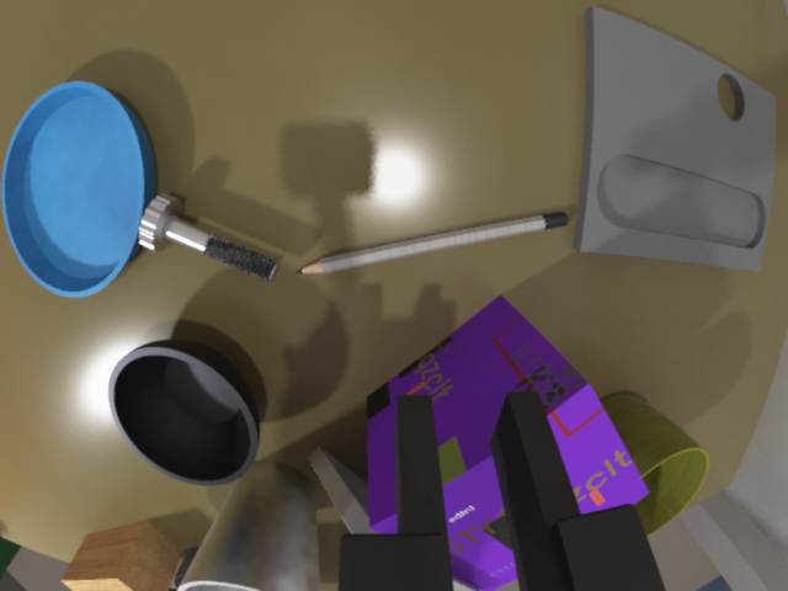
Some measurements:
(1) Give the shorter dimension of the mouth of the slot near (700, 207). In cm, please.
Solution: 4.1cm.
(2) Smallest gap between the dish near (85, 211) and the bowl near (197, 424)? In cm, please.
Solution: 3.8cm.
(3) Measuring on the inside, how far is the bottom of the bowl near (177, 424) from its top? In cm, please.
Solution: 3.6cm.
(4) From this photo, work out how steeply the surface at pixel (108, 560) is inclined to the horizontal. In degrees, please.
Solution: 90°.
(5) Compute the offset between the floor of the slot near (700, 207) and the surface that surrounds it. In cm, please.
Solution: 0.7cm.
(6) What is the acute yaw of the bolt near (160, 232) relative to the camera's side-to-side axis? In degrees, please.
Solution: 25°.
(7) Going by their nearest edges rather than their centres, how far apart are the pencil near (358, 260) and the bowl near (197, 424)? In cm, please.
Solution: 5.7cm.
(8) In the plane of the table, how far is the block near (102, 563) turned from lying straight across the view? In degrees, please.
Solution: 28°.
